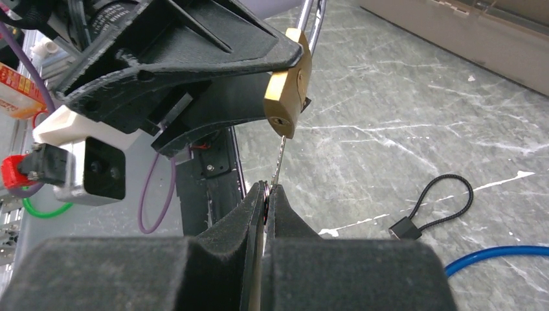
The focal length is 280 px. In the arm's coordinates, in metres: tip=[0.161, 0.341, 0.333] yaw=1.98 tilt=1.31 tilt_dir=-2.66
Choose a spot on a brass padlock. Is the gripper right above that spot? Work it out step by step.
Brass padlock: at (289, 83)
Going straight down, the gripper lands at: (329, 250)
Gap right in the picture: about 0.017 m, ignoring height (the point only appears left of the landing spot because of the viewpoint)
Gap up in the picture: about 0.051 m
Picture right, in the arm's axes = (cos(yaw), sin(yaw)) = (cos(1.98), sin(1.98)) = (-0.398, 0.917)
Picture up, in the arm's axes = (-sin(yaw), cos(yaw)) = (-0.917, -0.398)
Move = gap right * picture right + gap up * picture up = 0.017 * (-0.398, 0.917) + 0.051 * (-0.917, -0.398) = (-0.054, -0.005) m
New position = tip + move = (0.161, 0.341) + (-0.054, -0.005) = (0.107, 0.336) m
Length of the move = sqrt((-0.054)^2 + (-0.005)^2) = 0.054 m
Lined up (within 0.02 m)? 0.054 >= 0.02, so no
